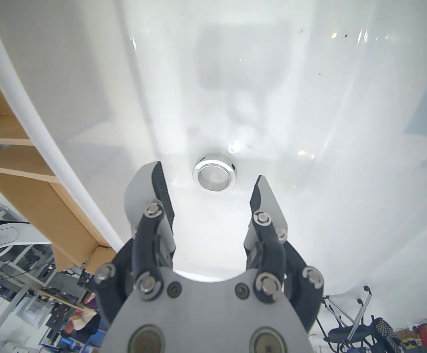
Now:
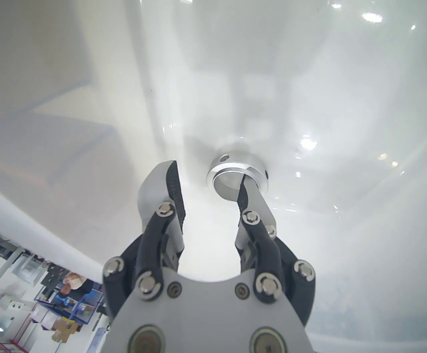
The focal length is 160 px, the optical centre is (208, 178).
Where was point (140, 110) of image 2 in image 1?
[142, 132]
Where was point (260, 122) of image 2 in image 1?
[222, 129]
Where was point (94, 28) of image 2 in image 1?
[111, 82]
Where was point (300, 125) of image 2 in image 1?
[248, 128]
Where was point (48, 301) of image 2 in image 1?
[53, 345]
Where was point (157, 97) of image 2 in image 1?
[153, 121]
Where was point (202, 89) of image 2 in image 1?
[182, 113]
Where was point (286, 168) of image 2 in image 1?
[249, 160]
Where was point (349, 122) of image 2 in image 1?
[278, 121]
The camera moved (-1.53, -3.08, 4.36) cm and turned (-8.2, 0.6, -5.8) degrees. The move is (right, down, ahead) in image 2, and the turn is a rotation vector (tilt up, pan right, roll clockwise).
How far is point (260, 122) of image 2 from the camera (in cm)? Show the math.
Same point in image 1: (222, 129)
Lens distortion: small
Corrected for the turn = (222, 129) rotated by (8.2, -0.6, 5.8) degrees = (227, 104)
Shift in x = 227 − 260 = -33 px
Pixels from centre = 227 − 208 = 19 px
Depth = (focal length × move right − pixels from centre × move ahead) / shift = (160 × (-1.53) − 19 × 4.36) / (-33) = (-244.8 − 82.84) / (-33) = -327.64 / (-33) = 9.9 cm
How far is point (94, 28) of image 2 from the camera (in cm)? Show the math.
Same point in image 1: (111, 82)
Lens distortion: too large to triangulate
Estimated depth ≈ 8.7 cm
